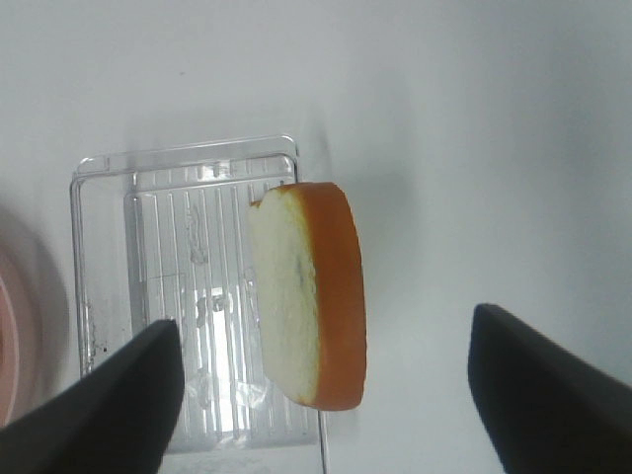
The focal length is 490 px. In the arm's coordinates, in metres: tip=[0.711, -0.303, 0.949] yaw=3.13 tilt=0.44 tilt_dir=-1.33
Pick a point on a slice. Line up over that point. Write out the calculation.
Slice: pixel (306, 249)
Spot straight below the gripper: (333, 314)
Gap right in the picture ≈ -0.011 m
Gap up in the picture ≈ 0.024 m
Picture right, in the arm's axes = (cos(yaw), sin(yaw)) = (cos(3.13), sin(3.13)) = (-1.000, 0.012)
Picture up, in the arm's axes = (-sin(yaw), cos(yaw)) = (-0.012, -1.000)
Move = gap right × picture right + gap up × picture up = -0.011 × (-1.000, 0.012) + 0.024 × (-0.012, -1.000) = (0.011, -0.024) m
Goal = tip + move = (0.711, -0.303) + (0.011, -0.024) = (0.722, -0.327) m
Distance to move = √(0.011² + (-0.024)²) = 0.026 m
Lined up before the move (within 0.02 m)? 0.026 ≥ 0.02, so no
